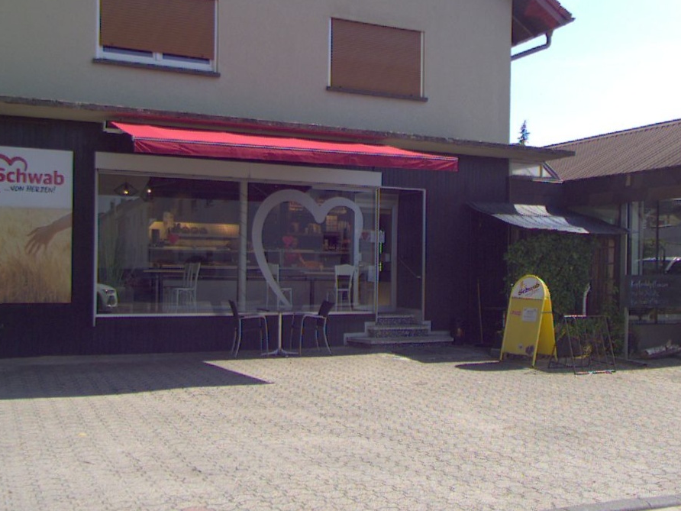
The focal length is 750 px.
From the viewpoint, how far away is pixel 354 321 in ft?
44.8

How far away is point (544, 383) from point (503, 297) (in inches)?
100

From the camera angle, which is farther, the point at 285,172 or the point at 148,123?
the point at 285,172

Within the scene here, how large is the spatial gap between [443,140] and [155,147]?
19.9ft

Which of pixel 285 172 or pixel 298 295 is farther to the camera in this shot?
pixel 298 295

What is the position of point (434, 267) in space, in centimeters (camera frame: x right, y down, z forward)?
(178, 22, 1437)

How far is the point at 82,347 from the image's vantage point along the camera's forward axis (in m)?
11.6

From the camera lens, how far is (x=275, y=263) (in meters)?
15.7

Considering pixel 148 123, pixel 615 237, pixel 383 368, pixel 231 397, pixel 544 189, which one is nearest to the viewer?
pixel 231 397

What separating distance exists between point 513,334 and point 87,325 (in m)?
6.72

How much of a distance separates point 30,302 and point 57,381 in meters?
2.34

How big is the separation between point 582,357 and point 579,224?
2515 millimetres

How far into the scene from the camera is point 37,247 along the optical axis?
11.3 meters

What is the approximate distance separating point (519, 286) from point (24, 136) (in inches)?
316

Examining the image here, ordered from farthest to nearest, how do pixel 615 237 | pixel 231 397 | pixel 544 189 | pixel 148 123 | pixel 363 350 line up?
pixel 544 189 → pixel 615 237 → pixel 363 350 → pixel 148 123 → pixel 231 397

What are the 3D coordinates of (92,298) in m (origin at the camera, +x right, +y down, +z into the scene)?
(-3.95, 0.65, 11.85)

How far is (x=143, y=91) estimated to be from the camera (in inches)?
475

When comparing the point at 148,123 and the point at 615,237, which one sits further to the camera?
the point at 615,237

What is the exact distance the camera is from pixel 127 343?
1191 centimetres

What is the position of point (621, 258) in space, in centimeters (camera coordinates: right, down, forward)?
(522, 6, 1420)

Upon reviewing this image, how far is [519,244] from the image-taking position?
13320 mm

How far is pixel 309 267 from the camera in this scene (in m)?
14.0

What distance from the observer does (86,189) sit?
11626 mm
